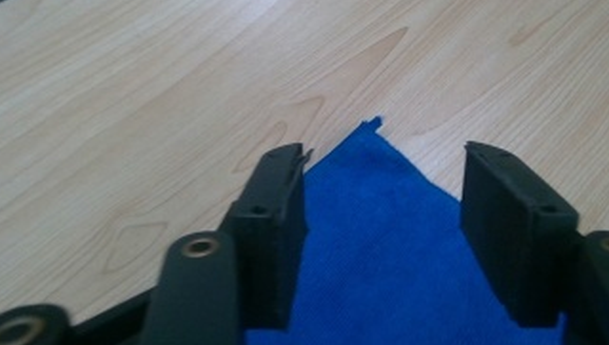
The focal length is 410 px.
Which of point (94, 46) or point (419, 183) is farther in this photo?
point (94, 46)

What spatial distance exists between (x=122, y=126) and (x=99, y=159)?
2.0 cm

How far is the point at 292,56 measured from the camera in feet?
0.769

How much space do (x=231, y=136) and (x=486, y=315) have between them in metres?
0.143

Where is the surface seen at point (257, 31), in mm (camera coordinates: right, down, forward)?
(-27, -83, 244)

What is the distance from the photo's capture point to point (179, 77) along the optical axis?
0.759 feet

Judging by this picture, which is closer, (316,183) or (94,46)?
(316,183)

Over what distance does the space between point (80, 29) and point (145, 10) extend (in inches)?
1.49

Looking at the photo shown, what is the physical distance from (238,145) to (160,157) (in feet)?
0.125

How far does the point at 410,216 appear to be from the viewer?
7.20 inches

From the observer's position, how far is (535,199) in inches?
2.84

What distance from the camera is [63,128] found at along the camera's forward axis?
8.64 inches

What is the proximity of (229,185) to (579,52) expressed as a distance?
21.4cm

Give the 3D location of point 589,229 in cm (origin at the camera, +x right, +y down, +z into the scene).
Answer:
(13.2, 2.7, 18.0)

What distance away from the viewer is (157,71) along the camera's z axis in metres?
0.234

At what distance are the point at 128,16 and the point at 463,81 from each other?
20.1 cm

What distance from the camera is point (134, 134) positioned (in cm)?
21.6

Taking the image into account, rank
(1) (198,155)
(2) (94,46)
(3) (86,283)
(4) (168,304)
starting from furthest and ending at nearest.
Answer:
1. (2) (94,46)
2. (1) (198,155)
3. (3) (86,283)
4. (4) (168,304)

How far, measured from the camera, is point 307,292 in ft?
0.563

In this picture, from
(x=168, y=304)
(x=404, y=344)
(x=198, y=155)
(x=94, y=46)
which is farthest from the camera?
(x=94, y=46)

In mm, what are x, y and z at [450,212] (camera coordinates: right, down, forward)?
(66, 18, 184)

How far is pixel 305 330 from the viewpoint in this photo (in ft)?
0.544
